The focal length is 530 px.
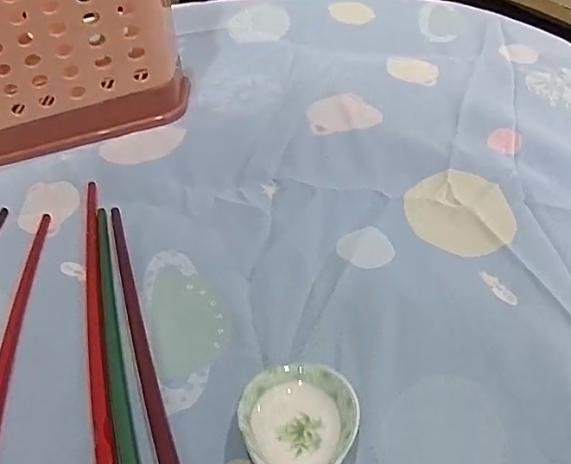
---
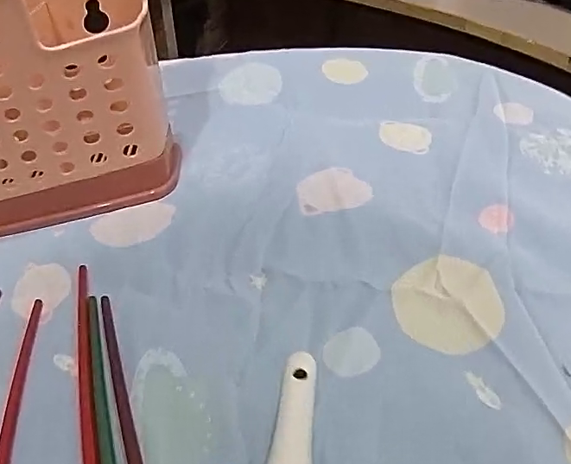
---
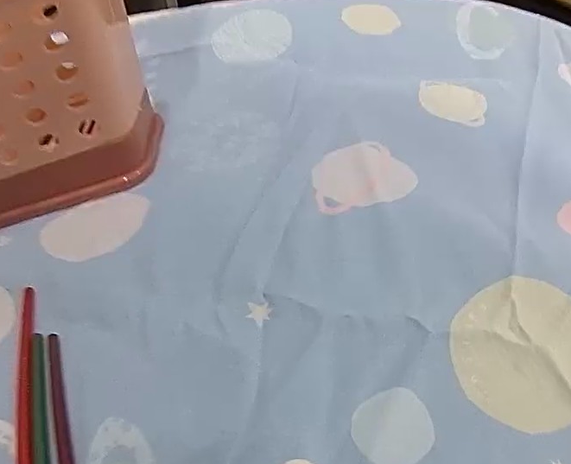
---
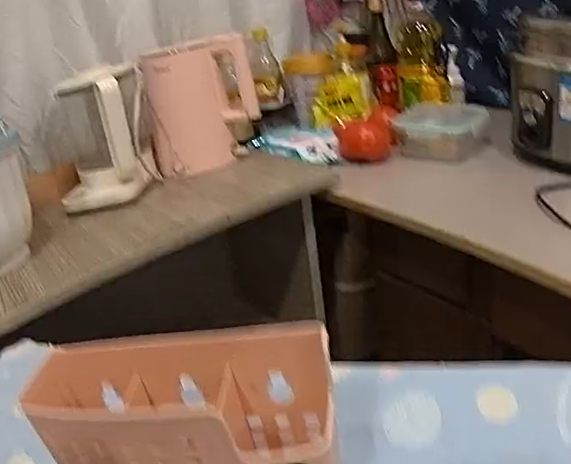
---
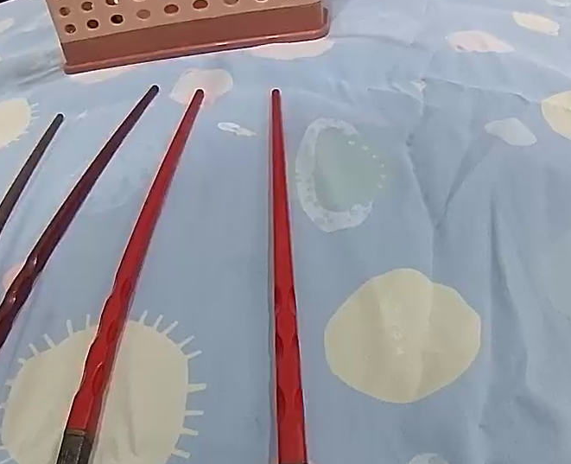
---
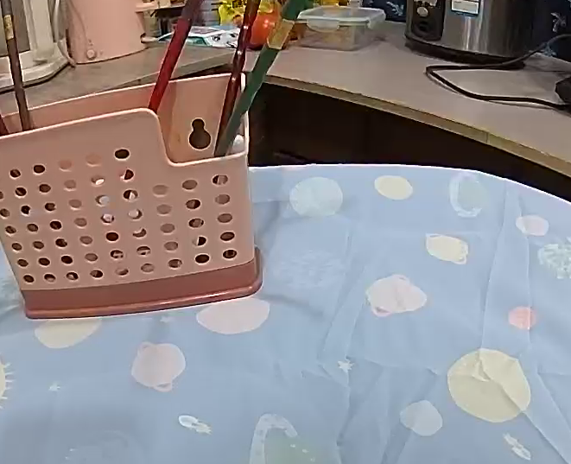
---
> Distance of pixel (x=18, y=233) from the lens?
34.6 cm
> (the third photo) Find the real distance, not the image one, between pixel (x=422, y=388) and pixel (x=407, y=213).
7.3 cm
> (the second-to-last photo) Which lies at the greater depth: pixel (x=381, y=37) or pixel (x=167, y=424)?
Pixel (x=381, y=37)
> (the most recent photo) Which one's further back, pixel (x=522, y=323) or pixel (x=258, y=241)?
Pixel (x=258, y=241)
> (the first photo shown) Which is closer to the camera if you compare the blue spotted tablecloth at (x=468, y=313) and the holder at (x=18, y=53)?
The blue spotted tablecloth
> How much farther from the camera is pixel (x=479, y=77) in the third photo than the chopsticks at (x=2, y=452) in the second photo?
8.2 cm
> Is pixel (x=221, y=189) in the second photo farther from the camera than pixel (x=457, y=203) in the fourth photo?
No
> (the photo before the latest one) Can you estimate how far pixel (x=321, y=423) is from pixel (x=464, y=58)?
23.4 cm
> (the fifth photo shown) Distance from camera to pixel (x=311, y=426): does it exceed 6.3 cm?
Yes
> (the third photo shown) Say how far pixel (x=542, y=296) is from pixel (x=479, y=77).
14.9 cm
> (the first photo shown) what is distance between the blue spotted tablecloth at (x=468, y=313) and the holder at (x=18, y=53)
26.7 cm
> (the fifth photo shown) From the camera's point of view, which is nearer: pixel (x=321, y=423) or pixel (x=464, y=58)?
Pixel (x=321, y=423)
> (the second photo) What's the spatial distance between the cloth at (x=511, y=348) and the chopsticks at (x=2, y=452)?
21.9 cm
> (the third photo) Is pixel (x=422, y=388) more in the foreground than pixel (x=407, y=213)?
Yes
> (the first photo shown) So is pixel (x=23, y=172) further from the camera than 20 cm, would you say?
Yes
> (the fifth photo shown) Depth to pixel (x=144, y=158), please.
24.3 cm
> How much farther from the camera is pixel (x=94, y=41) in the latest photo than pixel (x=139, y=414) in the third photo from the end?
64.7 cm
